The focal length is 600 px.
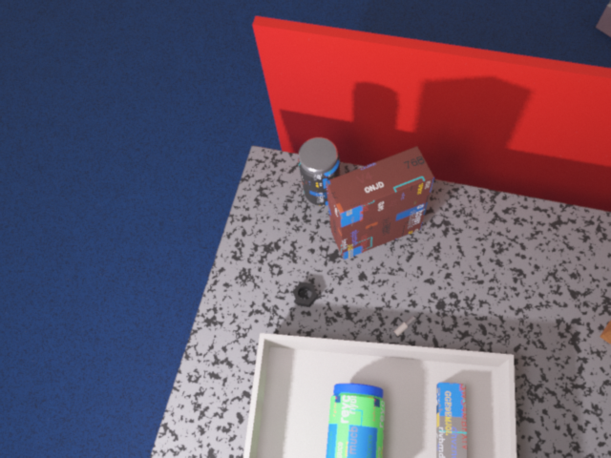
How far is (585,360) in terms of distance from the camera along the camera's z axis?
98.7 centimetres

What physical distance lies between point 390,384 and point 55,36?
78.48 inches

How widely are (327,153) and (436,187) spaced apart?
24.4 centimetres

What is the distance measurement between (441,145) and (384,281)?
39.0 centimetres

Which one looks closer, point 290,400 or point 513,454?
point 513,454

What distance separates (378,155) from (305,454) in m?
0.714

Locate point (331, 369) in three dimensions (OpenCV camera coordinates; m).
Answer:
(0.044, 0.238, 1.012)

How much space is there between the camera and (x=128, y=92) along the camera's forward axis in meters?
2.185

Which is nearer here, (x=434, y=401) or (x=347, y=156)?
(x=434, y=401)

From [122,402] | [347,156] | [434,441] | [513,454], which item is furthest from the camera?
[122,402]

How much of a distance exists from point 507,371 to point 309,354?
1.053 ft

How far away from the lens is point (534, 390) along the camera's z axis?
976 millimetres

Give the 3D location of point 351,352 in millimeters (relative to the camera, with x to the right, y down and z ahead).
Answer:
(78, 208, 1005)

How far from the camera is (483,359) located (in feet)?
3.097

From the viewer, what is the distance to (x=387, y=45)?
1.042 meters

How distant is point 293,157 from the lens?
1.176 metres

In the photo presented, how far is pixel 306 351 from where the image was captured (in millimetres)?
1027

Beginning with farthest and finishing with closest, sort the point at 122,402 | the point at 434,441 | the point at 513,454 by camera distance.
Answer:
the point at 122,402 > the point at 434,441 > the point at 513,454

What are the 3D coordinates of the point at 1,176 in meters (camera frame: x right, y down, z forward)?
(-1.064, -0.185, 2.092)

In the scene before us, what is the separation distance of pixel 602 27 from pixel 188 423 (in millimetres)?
1945

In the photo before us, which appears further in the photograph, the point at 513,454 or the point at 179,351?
the point at 179,351

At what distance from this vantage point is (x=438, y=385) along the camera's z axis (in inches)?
37.57

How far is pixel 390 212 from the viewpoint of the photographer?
0.965 metres
